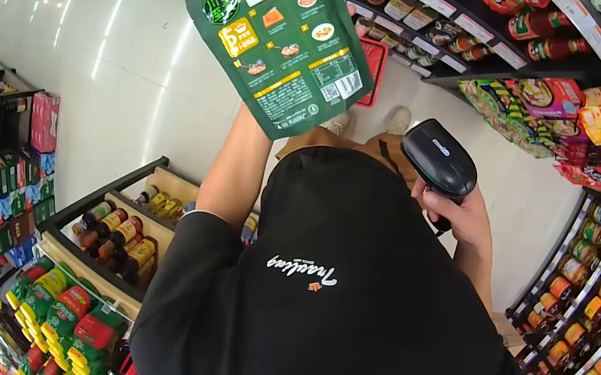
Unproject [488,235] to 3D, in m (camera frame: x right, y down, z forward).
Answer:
(0.246, 0.071, 0.308)

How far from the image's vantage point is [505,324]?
79.6cm

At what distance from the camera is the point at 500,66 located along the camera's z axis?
0.57 meters

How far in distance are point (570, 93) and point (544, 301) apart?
1.71 m

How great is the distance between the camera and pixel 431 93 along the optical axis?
1201mm

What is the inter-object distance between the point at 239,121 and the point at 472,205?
338 mm

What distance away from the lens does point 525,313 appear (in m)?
1.35

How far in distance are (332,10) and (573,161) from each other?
83.6cm

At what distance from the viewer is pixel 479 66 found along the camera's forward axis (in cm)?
67.5

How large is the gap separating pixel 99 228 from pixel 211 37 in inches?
31.94

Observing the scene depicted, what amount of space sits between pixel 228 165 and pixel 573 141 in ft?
3.14

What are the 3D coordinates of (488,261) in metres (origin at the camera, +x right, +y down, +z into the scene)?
(0.262, 0.114, 0.323)

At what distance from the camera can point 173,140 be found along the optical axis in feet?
5.42

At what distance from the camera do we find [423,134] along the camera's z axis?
0.971 ft

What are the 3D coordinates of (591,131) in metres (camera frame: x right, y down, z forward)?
(0.545, -0.091, 0.300)

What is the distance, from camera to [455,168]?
10.81 inches

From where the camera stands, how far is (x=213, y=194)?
395 millimetres

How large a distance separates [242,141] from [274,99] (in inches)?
3.22
